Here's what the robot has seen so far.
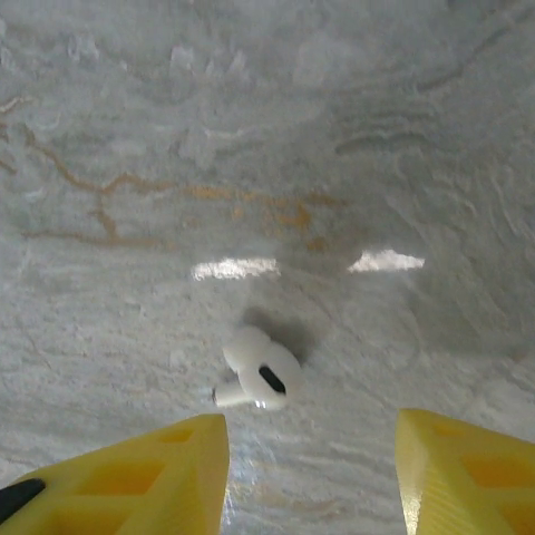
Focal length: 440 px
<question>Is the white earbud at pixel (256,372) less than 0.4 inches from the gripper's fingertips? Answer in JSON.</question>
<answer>{"estimate": false}</answer>
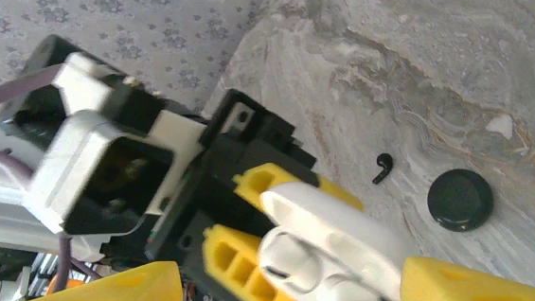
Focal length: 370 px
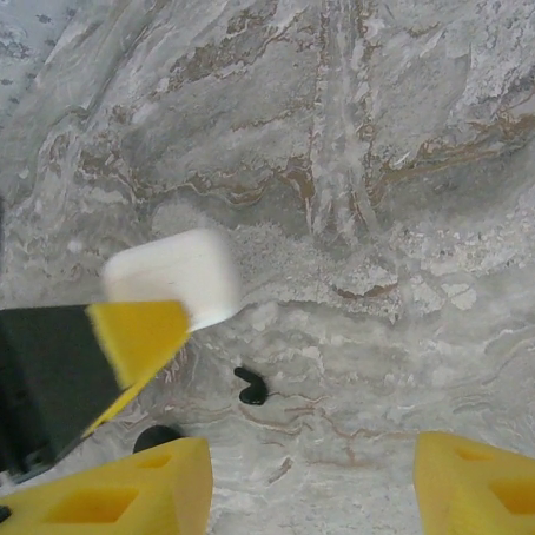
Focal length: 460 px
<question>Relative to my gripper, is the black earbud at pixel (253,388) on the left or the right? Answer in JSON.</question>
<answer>{"estimate": "left"}</answer>
